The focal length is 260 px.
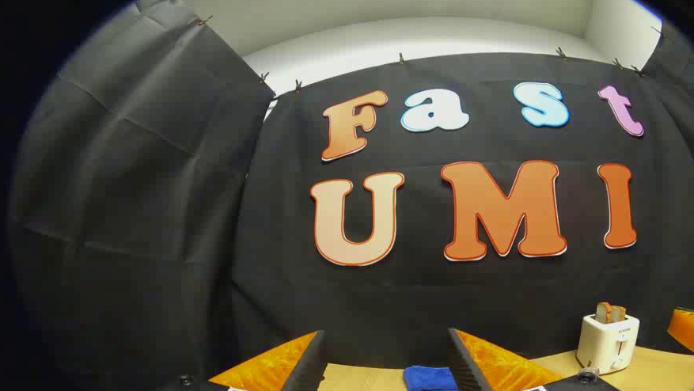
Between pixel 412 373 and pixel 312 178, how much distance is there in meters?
0.802

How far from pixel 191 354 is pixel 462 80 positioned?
142.3 cm

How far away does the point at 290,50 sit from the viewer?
143.3 cm

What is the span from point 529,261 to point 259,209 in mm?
932

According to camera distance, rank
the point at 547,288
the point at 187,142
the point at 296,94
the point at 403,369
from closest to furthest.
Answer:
the point at 547,288 → the point at 403,369 → the point at 187,142 → the point at 296,94

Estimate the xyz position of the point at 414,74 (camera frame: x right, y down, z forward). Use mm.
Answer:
(259, -599, 942)

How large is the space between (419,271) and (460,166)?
384 millimetres

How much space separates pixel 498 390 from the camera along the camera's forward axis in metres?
0.052

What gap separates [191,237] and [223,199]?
0.220 m

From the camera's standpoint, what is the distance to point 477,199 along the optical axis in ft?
2.168

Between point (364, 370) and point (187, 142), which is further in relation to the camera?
point (187, 142)

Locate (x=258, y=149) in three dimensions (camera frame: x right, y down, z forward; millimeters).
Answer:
(-394, -238, 1060)

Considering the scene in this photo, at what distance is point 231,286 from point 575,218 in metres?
1.163

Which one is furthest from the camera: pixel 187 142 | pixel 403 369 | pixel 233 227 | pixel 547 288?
pixel 233 227

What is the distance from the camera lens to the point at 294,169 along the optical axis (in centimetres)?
98.5

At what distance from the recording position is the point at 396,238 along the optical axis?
0.725 meters

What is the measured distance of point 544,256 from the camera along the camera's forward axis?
19.97 inches

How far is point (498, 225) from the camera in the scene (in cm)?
60.7

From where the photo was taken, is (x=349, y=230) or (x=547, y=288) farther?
(x=349, y=230)

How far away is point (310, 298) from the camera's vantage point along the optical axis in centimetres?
76.4

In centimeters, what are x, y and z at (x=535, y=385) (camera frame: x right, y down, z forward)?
(6.7, 7.8, 4.6)

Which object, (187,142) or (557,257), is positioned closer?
(557,257)

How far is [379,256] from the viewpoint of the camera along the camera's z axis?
0.725 m
